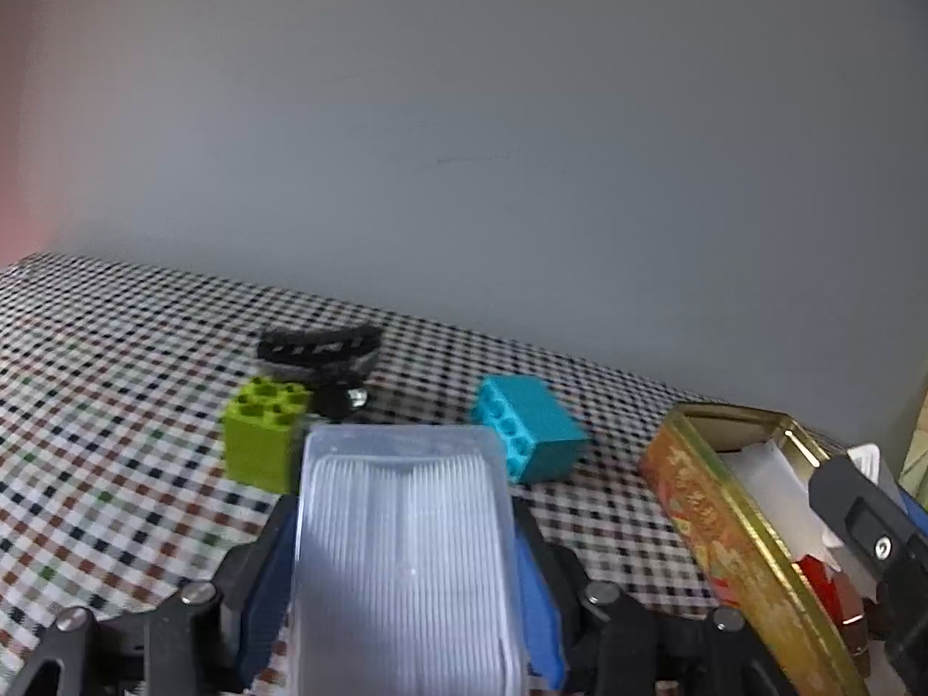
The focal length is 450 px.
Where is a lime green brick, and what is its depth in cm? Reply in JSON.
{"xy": [264, 413], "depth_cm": 17.8}
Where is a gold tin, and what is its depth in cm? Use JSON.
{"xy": [736, 546], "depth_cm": 18.0}
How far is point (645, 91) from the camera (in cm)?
27.9
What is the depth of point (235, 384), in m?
0.258
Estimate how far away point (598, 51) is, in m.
0.268
